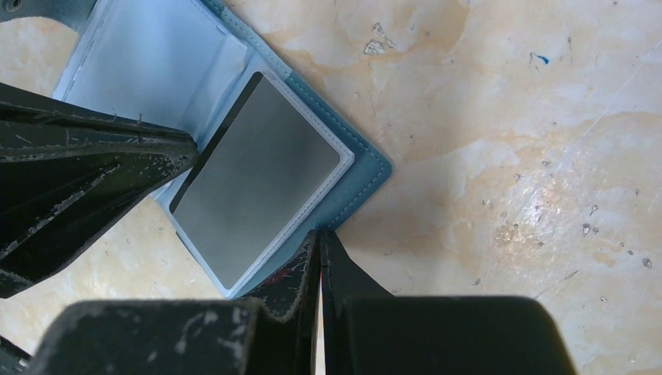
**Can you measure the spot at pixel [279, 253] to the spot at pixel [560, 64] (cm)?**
12.7 cm

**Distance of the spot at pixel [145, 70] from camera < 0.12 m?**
No

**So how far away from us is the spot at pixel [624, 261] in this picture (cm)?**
11.6 cm

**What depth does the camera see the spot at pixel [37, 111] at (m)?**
0.110 m

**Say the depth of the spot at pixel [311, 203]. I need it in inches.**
5.3 in

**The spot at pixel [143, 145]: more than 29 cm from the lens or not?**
No

